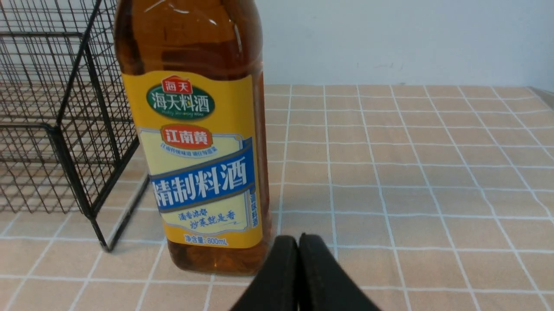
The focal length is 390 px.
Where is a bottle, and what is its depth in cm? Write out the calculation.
Location: (194, 142)
Opposite edges: (139, 139), (265, 133)
Apparent span = sqrt((265 - 139)**2 + (139 - 133)**2) = 126 px
True span ~ 7.6 cm
Distance from the camera = focal length * true span / apparent span = 390 * 7.6 / 126 = 23.5 cm
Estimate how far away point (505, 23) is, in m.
0.529
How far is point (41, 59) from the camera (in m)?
0.586
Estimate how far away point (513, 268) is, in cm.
31.3
